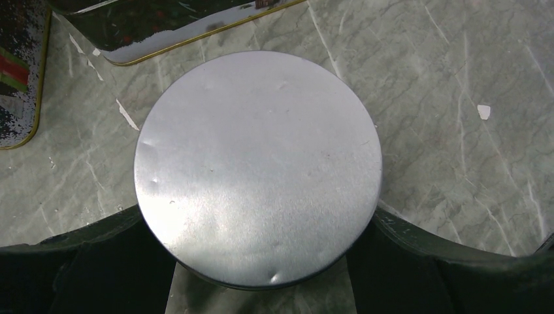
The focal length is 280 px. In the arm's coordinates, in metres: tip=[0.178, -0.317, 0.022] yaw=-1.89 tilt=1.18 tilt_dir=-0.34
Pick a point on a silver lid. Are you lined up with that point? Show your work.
Silver lid: at (259, 163)
Where the gripper would land if lowered straight down: (264, 191)
Offset right in the picture ≈ -0.002 m
Offset up in the picture ≈ -0.002 m
Picture right, in the arm's axes = (cos(yaw), sin(yaw)) = (cos(-1.89), sin(-1.89)) = (-0.314, -0.949)
Picture up, in the arm's axes = (-sin(yaw), cos(yaw)) = (0.949, -0.314)
Move = offset right × picture right + offset up × picture up = -0.002 × (-0.314, -0.949) + (-0.002) × (0.949, -0.314) = (-0.001, 0.003) m
Target = tip + move = (0.178, -0.317) + (-0.001, 0.003) = (0.177, -0.314) m
Distance to move = √((-0.001)² + 0.003²) = 0.003 m
Lined up (within 0.02 m)? 0.003 < 0.02, so yes
